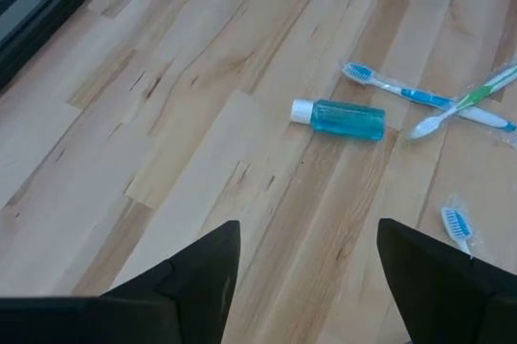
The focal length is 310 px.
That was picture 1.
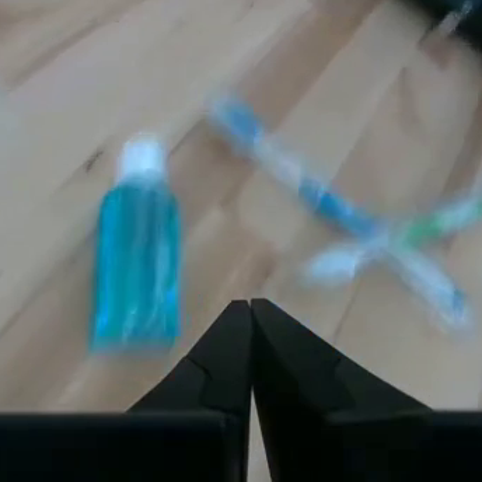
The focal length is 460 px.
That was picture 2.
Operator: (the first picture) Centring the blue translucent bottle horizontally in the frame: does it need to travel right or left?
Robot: left
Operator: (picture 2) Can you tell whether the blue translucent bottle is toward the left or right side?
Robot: left
